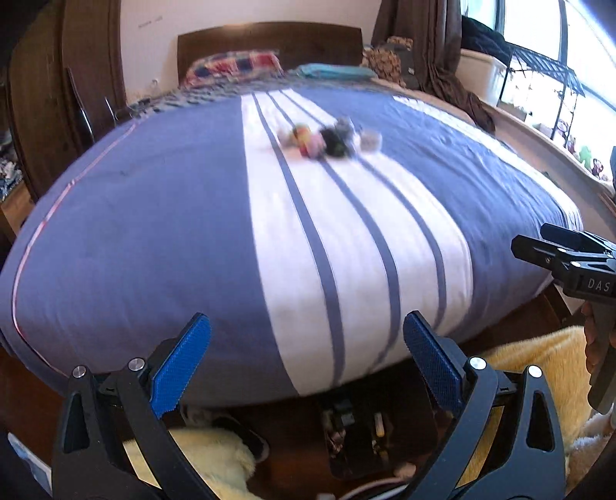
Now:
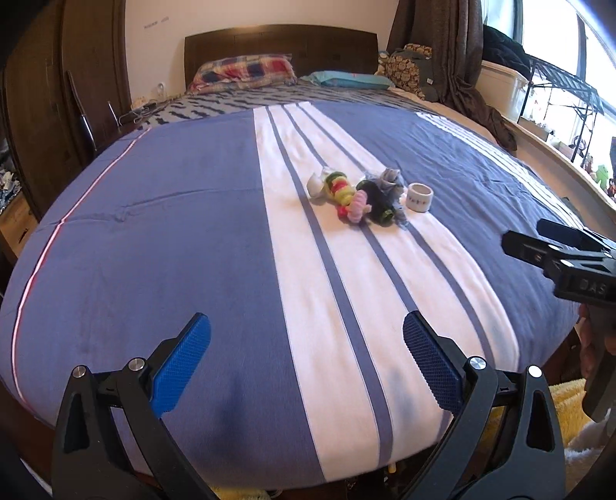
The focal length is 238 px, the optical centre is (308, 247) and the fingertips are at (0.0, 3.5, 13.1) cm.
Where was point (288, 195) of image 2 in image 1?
[264, 146]
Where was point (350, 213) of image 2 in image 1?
[309, 149]
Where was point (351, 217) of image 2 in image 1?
[309, 152]
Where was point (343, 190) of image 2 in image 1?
[305, 134]
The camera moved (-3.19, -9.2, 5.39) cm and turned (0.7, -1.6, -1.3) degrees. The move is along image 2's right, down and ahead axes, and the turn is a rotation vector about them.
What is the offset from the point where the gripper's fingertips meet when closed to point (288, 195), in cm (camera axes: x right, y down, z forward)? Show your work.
In image 1: (264, 146)
Lens distortion: too large to triangulate
Estimated depth ~ 29.1 cm
Right of the camera ~ -2.5 cm
Down from the camera ~ -6.5 cm
Offset = (right, down, depth) - fingertips = (-2.5, -6.5, 29.1) - (0.0, 3.5, 13.1) = (-2.5, -10.0, 16.0) cm
Between the fingers? no
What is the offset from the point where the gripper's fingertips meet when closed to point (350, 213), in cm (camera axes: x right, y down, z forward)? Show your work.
In image 1: (309, 149)
Lens distortion: too large to triangulate
Estimated depth ~ 24.0 cm
Right of the camera = (x - centre x) * depth / focal length = (350 - 308) * 24.0 / 238 = 4.2 cm
Down from the camera = (y - centre y) * depth / focal length = (213 - 247) * 24.0 / 238 = -3.4 cm
Offset = (right, down, depth) - fingertips = (4.2, -3.4, 24.0) - (0.0, 3.5, 13.1) = (4.2, -6.9, 10.9) cm
Between the fingers? no
